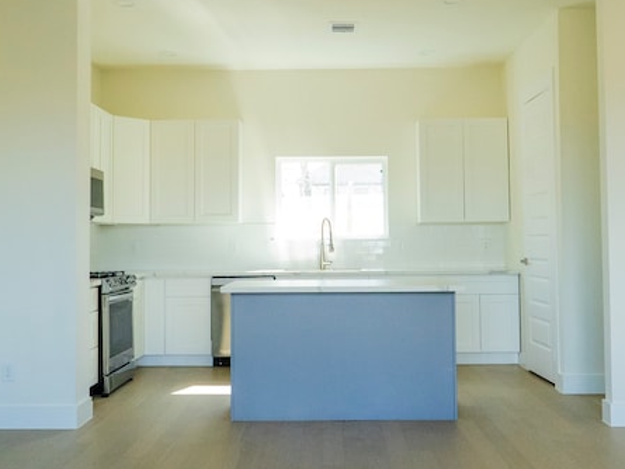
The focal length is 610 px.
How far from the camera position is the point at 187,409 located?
437 cm

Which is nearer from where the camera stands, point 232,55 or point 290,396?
point 290,396

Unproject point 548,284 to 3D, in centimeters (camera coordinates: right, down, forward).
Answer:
(194, 41, 495)

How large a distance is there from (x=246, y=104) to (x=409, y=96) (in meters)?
1.73

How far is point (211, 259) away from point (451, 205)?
251 centimetres

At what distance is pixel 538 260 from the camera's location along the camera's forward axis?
521cm

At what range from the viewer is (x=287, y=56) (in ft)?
19.3

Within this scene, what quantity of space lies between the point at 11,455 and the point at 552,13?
482 centimetres

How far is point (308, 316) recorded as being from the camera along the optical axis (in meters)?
4.03

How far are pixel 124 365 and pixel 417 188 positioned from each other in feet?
10.7

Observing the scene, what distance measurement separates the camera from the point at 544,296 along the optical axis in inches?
200

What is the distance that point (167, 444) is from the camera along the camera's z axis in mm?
3618

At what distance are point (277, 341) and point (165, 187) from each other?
8.66 ft

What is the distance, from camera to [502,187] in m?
6.00

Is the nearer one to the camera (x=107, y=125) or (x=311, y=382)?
(x=311, y=382)

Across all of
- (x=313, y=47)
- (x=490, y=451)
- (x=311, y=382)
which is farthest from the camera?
(x=313, y=47)

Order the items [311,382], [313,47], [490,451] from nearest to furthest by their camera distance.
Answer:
[490,451]
[311,382]
[313,47]

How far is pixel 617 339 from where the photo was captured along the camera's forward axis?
3.88 metres

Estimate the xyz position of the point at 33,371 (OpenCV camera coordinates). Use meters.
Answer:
(-1.79, 0.87, 3.95)

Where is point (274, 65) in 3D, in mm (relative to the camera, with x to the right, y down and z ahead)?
(-389, -1743, 6180)

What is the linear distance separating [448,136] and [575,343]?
2379 millimetres

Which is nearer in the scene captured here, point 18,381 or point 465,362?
point 18,381

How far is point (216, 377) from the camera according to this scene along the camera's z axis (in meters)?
5.39
